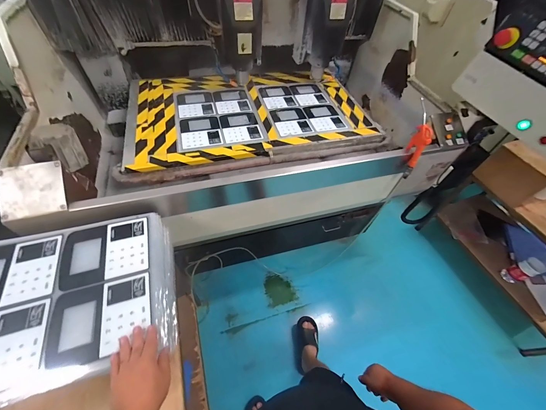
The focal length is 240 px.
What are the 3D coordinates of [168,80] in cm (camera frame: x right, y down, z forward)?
(-48.5, -57.7, 110.3)

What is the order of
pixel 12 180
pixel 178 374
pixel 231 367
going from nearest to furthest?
pixel 12 180 → pixel 178 374 → pixel 231 367

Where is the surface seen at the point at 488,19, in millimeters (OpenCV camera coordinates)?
(1110, -959, 1201)

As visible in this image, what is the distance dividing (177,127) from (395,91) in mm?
1009

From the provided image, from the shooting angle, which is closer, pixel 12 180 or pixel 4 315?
pixel 4 315

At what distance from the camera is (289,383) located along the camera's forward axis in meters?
1.131

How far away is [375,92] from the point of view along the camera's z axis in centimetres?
125.7

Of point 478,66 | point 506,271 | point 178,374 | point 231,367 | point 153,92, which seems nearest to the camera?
point 178,374

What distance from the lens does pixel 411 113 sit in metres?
1.065

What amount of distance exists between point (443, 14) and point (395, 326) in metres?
2.332

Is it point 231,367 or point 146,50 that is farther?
point 146,50

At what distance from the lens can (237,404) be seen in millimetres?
1078

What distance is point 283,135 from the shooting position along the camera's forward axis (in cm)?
92.1

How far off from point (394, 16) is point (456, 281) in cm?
162.9

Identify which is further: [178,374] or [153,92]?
[153,92]

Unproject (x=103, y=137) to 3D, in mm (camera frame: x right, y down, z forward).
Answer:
(-819, -327, 1152)

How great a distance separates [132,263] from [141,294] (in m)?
0.078

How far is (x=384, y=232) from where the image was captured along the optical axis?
1.750 metres

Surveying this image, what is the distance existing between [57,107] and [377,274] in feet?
7.333

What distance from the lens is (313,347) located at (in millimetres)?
1148

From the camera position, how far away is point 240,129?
926 millimetres

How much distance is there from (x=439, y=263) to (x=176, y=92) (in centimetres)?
191.6

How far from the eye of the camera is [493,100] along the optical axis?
779 mm
